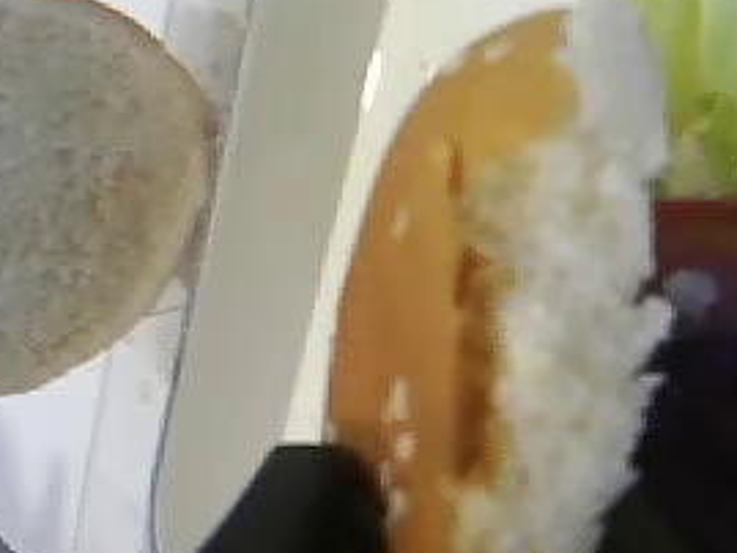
Of pixel (26, 80) and pixel (732, 469), which lies nearer to the camera?
Pixel (732, 469).
Between pixel (472, 261) and pixel (212, 316), which is at greater depth?
Pixel (212, 316).
Tell me which of pixel (678, 242) and pixel (157, 513) is more distant from the lens.
Pixel (157, 513).
Estimate depth: pixel (269, 36). Report lengths in cm.
23.9cm.
How far is it from pixel (26, 80) over to pixel (678, 242), in cm?
14.7cm.
